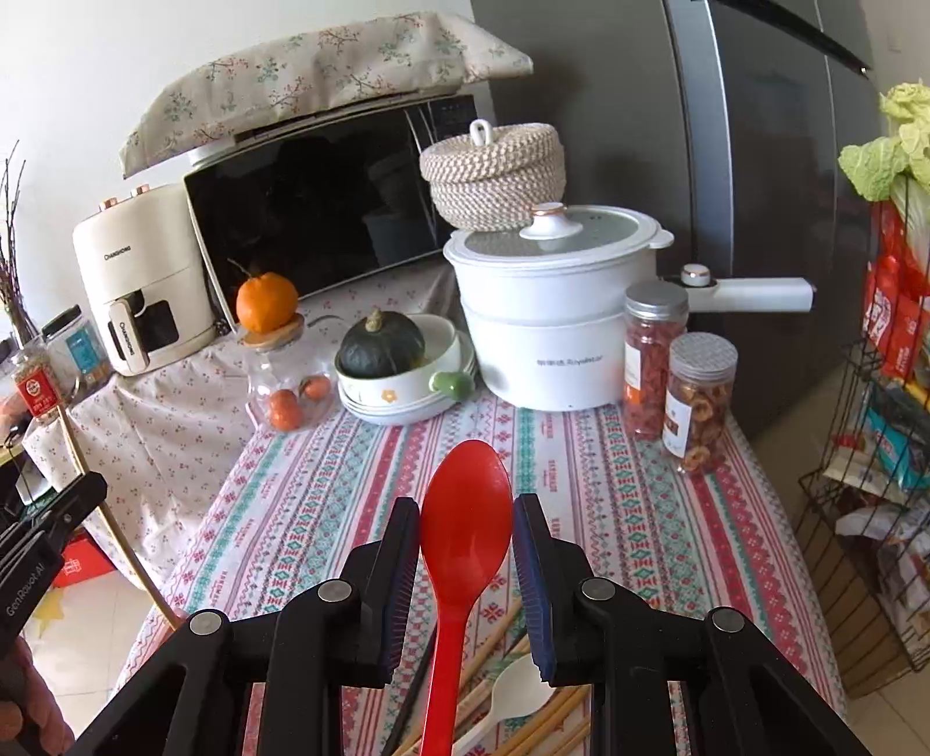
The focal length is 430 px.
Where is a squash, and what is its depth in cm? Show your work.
Location: (382, 345)
Endpoints: (342, 343), (424, 343)
Span in pixels = 424 - 342 = 82 px
Actual span ≈ 9.8 cm
Depth = focal length × actual span / span in pixels = 430 × 9.8 / 82 = 51.4 cm
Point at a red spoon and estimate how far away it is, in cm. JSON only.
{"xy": [466, 523], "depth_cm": 11.7}
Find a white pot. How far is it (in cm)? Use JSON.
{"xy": [550, 368], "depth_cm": 42.2}
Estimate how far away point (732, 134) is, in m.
0.390
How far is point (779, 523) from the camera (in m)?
0.283
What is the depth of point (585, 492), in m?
0.372
